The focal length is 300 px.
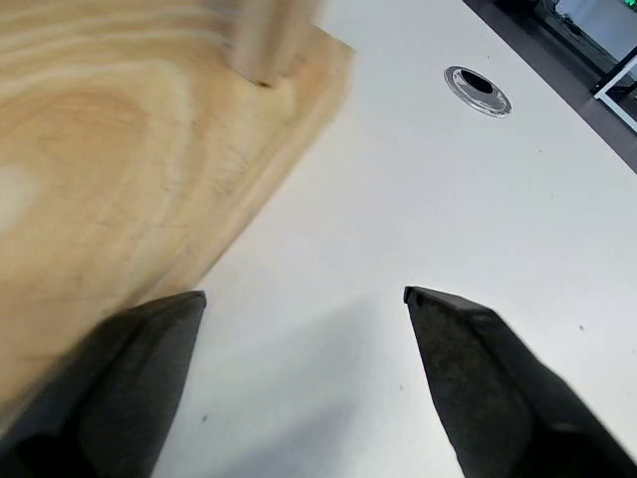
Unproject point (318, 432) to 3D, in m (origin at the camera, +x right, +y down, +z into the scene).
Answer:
(0.001, 0.057, 0.100)

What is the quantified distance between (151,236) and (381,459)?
0.11 m

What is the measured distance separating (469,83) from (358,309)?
9.72 inches

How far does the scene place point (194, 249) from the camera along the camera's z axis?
0.342ft

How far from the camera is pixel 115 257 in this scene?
0.09 metres

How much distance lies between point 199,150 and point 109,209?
40 mm

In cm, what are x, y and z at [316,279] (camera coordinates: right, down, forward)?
(0.0, 0.8, 12.4)

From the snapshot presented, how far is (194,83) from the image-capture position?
13.3 centimetres

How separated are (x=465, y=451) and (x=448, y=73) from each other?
28.8 cm

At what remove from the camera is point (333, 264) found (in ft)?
0.43

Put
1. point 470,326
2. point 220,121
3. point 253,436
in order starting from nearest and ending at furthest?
point 470,326 → point 253,436 → point 220,121

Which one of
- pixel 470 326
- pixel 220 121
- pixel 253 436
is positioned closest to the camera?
pixel 470 326

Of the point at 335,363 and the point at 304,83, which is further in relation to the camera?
the point at 304,83

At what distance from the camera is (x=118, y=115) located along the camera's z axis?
0.373 ft

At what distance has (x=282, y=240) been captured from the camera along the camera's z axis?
0.13 metres

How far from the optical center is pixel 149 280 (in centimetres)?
9.4

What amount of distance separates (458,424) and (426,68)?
0.27m

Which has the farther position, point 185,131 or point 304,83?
point 304,83

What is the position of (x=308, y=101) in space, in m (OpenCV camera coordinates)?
(-0.004, -0.084, 0.160)

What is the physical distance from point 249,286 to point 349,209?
0.06m

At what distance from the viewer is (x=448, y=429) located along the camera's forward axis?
0.250 ft

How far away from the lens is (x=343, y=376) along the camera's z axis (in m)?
0.11

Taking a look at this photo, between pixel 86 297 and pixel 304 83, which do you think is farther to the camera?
pixel 304 83
